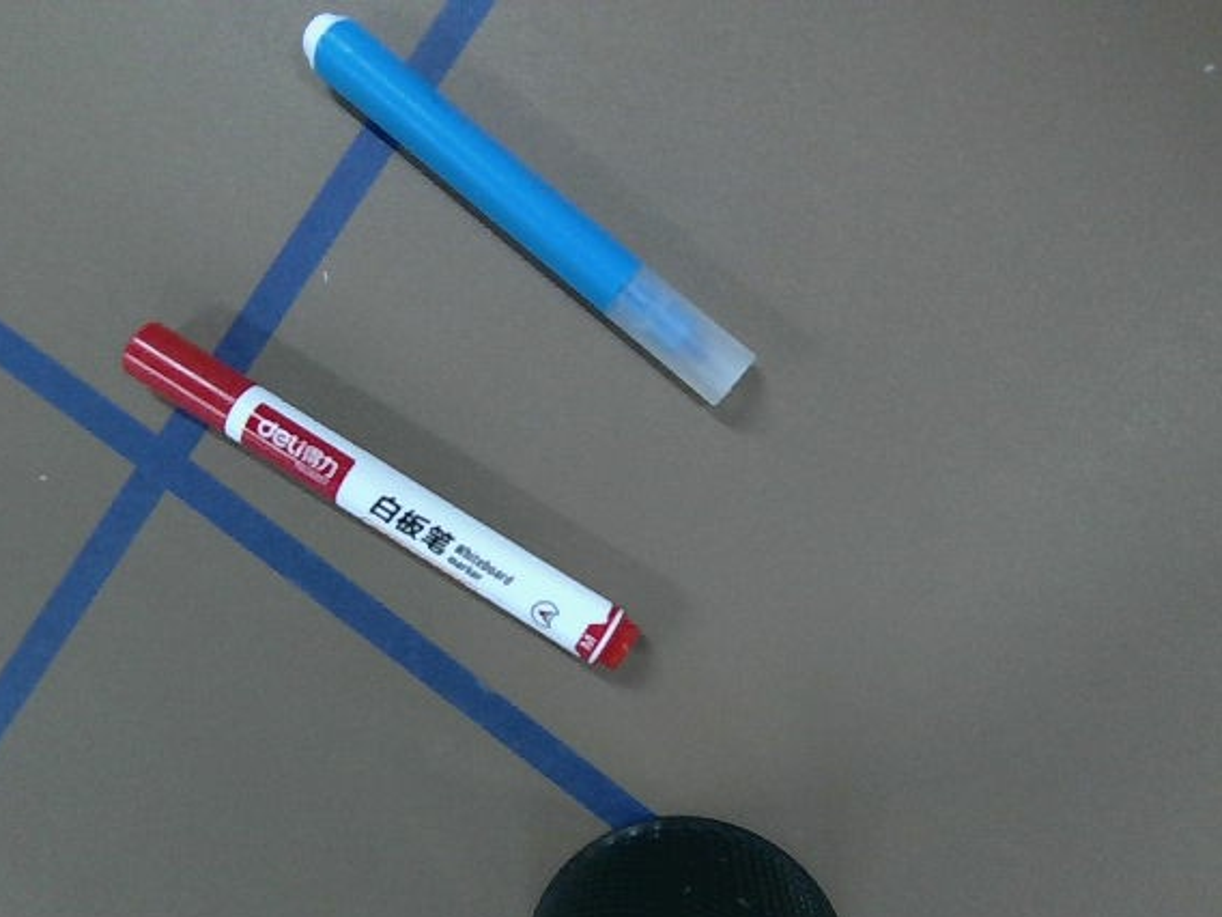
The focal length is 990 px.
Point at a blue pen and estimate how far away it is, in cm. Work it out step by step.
Pixel: (373, 80)
Opposite edges: (501, 228), (541, 180)
Apparent size = sqrt((541 - 501)^2 + (228 - 180)^2) = 62 px
Actual size ≈ 1.5 cm
Distance from the camera = focal length * actual size / apparent size = 990 * 1.5 / 62 = 24.0 cm
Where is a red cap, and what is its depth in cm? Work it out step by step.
Pixel: (201, 386)
Opposite edges: (129, 340), (231, 404)
Apparent size = sqrt((231 - 129)^2 + (404 - 340)^2) = 120 px
Actual size ≈ 3.0 cm
Distance from the camera = focal length * actual size / apparent size = 990 * 3.0 / 120 = 24.8 cm
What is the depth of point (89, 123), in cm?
25.5
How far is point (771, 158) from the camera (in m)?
0.24
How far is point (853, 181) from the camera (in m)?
0.24
